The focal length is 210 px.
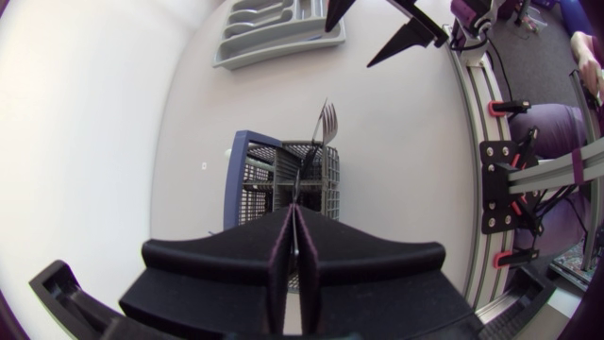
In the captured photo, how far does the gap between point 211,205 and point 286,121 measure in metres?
0.275

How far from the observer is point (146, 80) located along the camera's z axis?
604mm

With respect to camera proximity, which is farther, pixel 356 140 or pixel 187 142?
pixel 187 142

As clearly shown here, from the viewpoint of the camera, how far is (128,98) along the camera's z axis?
0.541 meters

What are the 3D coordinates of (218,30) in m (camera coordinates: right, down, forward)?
(-0.275, -0.453, 0.660)

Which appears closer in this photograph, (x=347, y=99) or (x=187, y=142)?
(x=347, y=99)

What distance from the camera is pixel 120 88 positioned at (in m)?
0.505

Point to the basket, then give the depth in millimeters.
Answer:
[283, 179], 328 millimeters

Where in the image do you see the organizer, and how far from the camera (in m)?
[274,27], 0.480 m

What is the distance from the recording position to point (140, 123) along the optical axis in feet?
1.937

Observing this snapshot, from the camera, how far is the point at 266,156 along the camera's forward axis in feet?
1.169

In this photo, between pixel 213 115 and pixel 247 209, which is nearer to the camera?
pixel 247 209

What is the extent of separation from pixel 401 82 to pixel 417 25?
0.733ft

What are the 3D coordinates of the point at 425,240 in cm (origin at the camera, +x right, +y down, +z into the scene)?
(23.4, 15.3, 30.6)

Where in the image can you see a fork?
(319,132)

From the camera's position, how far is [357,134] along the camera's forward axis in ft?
1.300

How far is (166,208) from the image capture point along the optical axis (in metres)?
0.566

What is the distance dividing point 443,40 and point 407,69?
0.783 feet

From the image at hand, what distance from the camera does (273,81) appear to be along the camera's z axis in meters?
0.500

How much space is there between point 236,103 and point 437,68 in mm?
490
